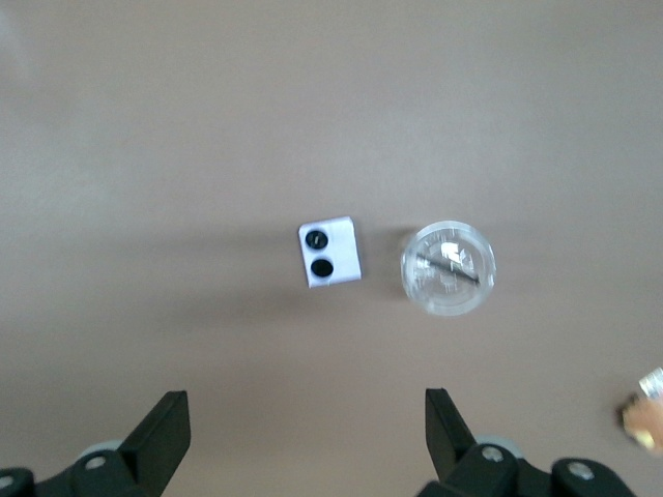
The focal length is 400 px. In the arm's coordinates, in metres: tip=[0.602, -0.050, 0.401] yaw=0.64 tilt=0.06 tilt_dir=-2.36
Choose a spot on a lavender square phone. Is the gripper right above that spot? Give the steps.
Lavender square phone: at (332, 252)
Where the gripper would land: (340, 256)
Gap right in the image ≈ -0.012 m
Gap up in the image ≈ 0.008 m
Image right, in the arm's axes = (cos(yaw), sin(yaw)) = (cos(0.64), sin(0.64)) = (0.802, 0.597)
Image up, in the arm's axes = (-sin(yaw), cos(yaw)) = (-0.597, 0.802)
Move = gap right · image right + gap up · image up = -0.012 · (0.802, 0.597) + 0.008 · (-0.597, 0.802) = (-0.014, -0.001) m
Goal = tip + move = (0.602, -0.050) + (-0.014, -0.001) = (0.588, -0.051) m
Length of the move = √((-0.014)² + (-0.001)²) = 0.014 m
Lined up (within 0.02 m)? 0.014 < 0.02, so yes
